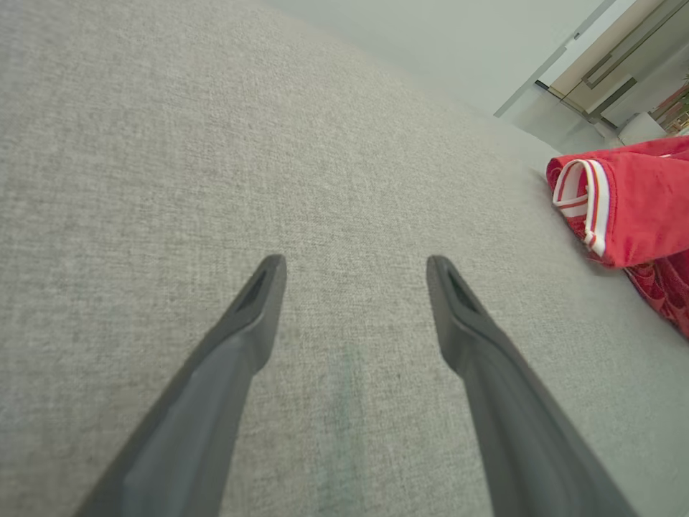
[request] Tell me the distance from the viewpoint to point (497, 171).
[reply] 30.0 centimetres.
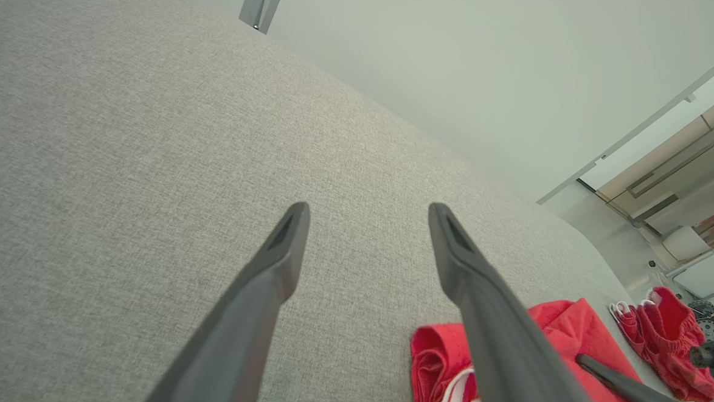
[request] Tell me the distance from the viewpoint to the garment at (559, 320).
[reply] 28.8 centimetres.
